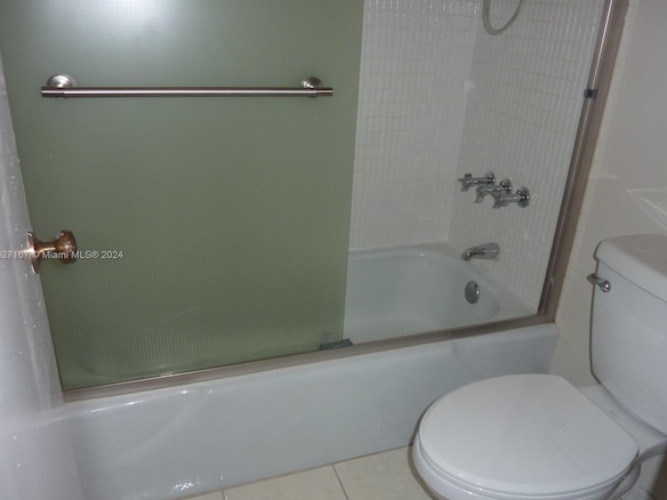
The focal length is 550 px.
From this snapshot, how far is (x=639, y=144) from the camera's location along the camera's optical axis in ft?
4.79

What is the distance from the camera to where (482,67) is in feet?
6.92

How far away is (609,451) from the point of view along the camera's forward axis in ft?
3.97

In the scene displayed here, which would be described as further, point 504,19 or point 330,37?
point 504,19

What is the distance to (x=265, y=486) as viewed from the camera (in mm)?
1629

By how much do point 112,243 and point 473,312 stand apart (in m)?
1.27

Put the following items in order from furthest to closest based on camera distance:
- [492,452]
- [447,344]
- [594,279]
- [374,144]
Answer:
[374,144] > [447,344] > [594,279] > [492,452]

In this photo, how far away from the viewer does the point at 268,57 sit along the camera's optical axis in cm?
146

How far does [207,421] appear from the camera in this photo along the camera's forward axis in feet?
4.97

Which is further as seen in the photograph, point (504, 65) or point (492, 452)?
point (504, 65)

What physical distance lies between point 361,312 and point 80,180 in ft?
3.42

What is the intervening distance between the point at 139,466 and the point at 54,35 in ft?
3.61

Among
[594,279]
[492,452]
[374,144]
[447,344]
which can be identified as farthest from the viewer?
[374,144]

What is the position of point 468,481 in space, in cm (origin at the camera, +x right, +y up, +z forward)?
(28, -48, 113)

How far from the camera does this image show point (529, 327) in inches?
71.6

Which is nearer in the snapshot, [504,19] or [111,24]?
[111,24]

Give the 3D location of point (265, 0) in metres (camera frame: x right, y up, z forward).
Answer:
(-0.17, 0.64, 1.42)

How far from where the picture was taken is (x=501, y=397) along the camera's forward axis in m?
1.36

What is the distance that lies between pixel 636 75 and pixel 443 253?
1.00 meters

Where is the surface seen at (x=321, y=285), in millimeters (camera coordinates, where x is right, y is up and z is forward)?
(-38, -114, 1743)

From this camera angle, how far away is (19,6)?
1.22 meters

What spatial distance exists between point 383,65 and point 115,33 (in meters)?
1.04

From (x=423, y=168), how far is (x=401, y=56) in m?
0.45
